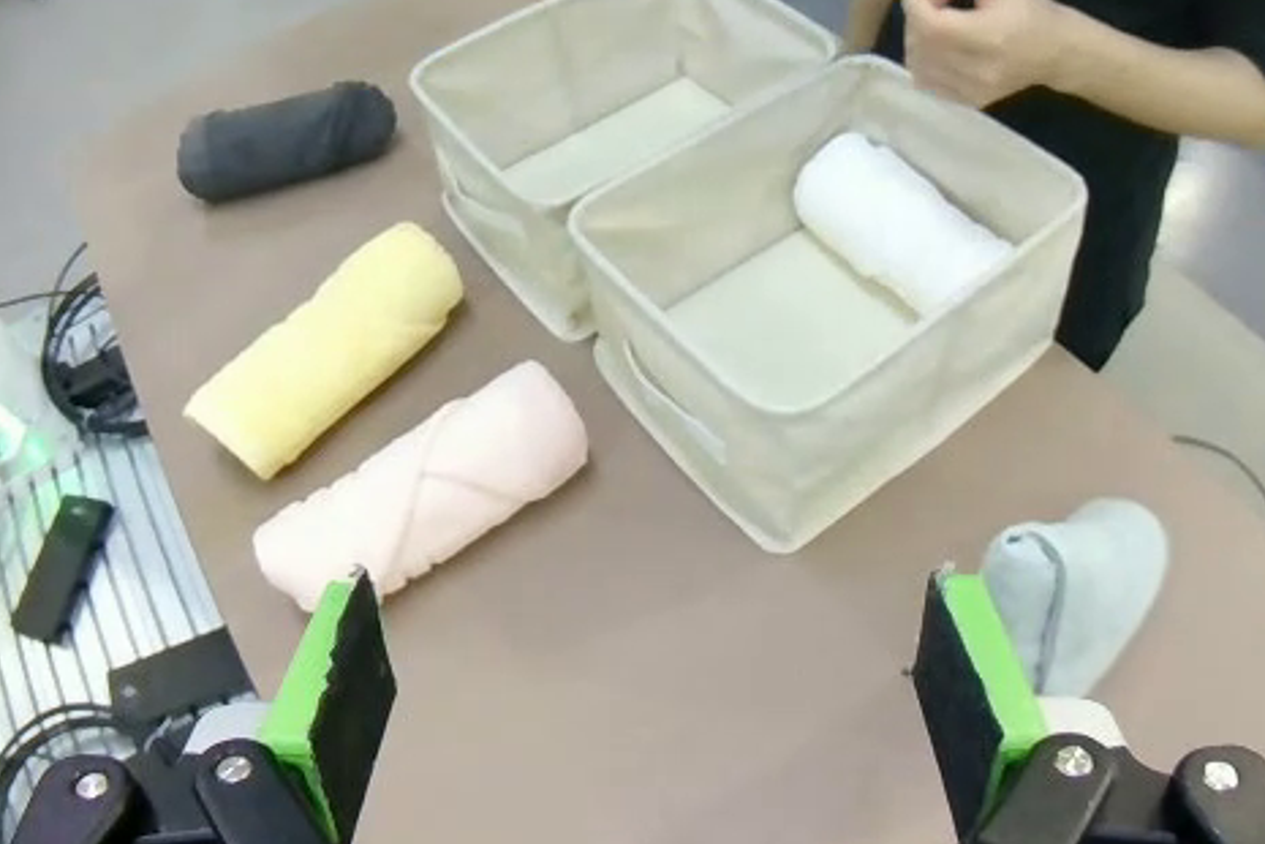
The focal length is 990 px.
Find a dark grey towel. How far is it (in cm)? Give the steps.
Location: (246, 151)
Endpoints: (277, 100), (296, 183)
Size in pixels = √((296 − 277)² + (183 − 100)²) = 85 px
True size ≈ 7.9 cm
Distance from the camera = focal length × true size / size in pixels = 990 × 7.9 / 85 = 92.0 cm
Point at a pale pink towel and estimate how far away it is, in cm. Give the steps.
Location: (496, 450)
Endpoints: (279, 587), (569, 404)
Size in pixels = √((569 − 279)² + (587 − 404)²) = 343 px
True size ≈ 21.3 cm
Distance from the camera = focal length × true size / size in pixels = 990 × 21.3 / 343 = 61.5 cm
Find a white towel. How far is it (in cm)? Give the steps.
Location: (863, 200)
Endpoints: (859, 270), (929, 183)
Size in pixels = √((929 − 859)² + (270 − 183)²) = 112 px
True size ≈ 8.2 cm
Distance from the camera = focal length × true size / size in pixels = 990 × 8.2 / 112 = 72.5 cm
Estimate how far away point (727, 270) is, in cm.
75.8
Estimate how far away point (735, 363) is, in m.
0.702
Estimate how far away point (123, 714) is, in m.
0.700
